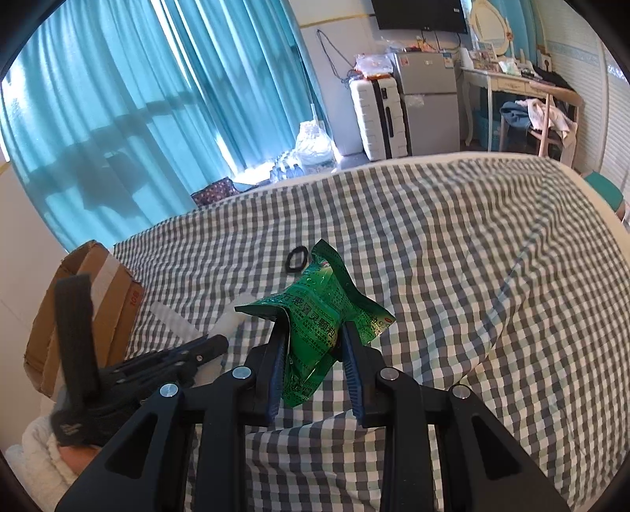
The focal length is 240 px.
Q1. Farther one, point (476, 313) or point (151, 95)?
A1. Point (151, 95) is further.

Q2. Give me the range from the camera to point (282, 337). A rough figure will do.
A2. Depth: 0.10 m.

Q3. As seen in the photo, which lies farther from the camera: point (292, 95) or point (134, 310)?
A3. point (292, 95)

